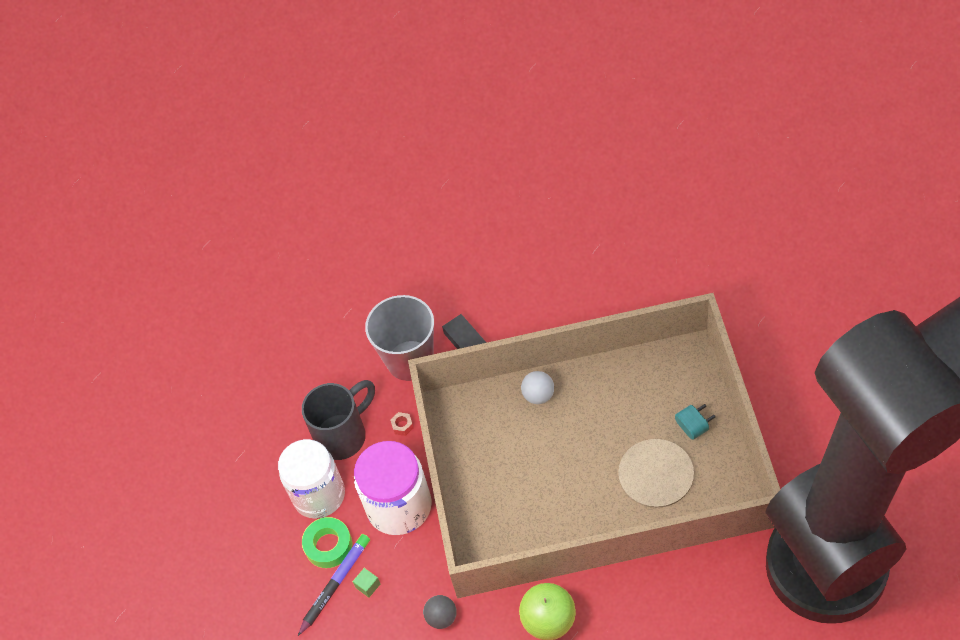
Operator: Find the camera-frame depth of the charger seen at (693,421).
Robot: 182 centimeters
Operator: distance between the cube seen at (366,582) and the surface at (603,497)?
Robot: 31 centimeters
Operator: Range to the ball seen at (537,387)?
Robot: 185 centimeters
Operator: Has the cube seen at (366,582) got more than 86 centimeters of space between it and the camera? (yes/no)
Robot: yes
